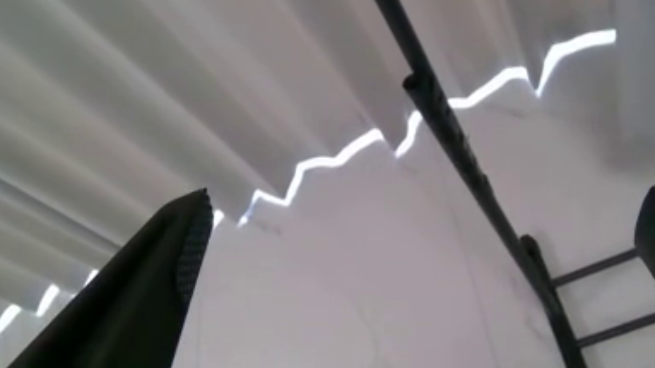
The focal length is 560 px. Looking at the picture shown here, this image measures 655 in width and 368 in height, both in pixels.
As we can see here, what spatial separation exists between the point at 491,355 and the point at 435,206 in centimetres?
41.5

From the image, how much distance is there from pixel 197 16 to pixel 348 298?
0.74 m

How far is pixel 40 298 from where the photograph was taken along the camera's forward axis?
195.4 centimetres

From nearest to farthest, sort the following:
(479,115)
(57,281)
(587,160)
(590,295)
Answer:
(590,295) < (587,160) < (479,115) < (57,281)

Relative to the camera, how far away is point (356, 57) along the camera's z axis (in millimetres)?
1378

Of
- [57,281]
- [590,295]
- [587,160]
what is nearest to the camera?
[590,295]

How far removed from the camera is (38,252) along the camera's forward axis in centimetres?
175.9

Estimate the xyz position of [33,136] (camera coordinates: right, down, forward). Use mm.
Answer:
(-716, -114, 1433)

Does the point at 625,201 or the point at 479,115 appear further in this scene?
the point at 479,115

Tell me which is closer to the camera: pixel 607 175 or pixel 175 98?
pixel 607 175

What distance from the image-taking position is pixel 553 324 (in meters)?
1.06

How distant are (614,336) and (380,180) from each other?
72.4cm

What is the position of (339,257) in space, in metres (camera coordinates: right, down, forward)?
(0.036, 0.196, 1.455)

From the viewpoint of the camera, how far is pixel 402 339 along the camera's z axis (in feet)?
4.06

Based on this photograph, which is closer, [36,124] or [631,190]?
[631,190]

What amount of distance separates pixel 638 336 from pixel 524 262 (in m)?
0.34

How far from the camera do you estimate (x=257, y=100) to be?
1.46 m

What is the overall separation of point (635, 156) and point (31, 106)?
139.7 centimetres

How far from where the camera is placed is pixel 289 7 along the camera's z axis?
1243mm

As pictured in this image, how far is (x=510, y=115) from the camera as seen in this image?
1.42 m

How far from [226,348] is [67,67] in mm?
784

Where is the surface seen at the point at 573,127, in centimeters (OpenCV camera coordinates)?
(60.2, -13.8, 130.6)

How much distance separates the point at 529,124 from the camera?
4.522 ft
